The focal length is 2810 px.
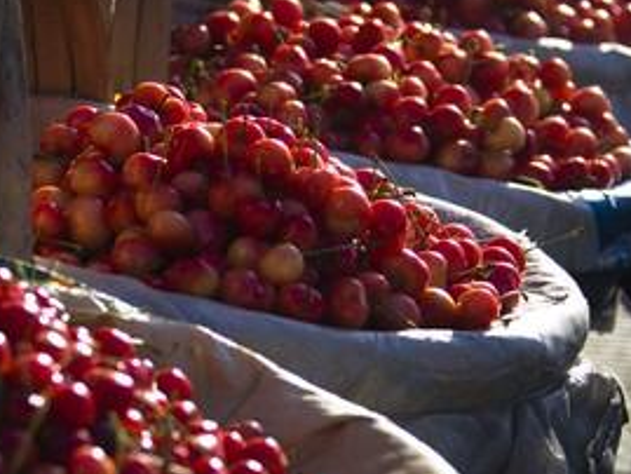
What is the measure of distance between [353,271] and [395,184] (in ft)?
1.71

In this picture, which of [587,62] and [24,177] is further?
[587,62]

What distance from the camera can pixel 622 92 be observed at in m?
4.57

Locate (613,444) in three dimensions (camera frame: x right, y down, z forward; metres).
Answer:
(0.36, 0.25, 3.39)

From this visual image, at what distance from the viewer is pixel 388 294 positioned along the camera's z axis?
3.13 m

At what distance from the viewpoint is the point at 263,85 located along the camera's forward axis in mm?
3791

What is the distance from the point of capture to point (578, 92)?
13.7 feet

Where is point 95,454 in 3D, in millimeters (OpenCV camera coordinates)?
(-181, 178, 2310)

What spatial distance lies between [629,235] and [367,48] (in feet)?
1.58

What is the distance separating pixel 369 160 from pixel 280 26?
0.41 metres

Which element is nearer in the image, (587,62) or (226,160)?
(226,160)

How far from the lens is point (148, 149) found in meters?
3.31

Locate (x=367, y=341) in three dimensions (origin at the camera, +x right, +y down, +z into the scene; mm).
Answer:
(54, 110, 2965)

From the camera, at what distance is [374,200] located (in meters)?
3.33

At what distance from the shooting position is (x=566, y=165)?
392cm

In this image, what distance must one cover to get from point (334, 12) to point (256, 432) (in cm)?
188

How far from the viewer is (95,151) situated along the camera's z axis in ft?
10.7

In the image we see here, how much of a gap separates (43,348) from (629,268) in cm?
164

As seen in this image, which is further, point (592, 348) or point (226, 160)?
point (592, 348)

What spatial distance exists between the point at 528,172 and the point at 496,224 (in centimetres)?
38

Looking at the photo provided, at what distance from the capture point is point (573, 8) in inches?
187
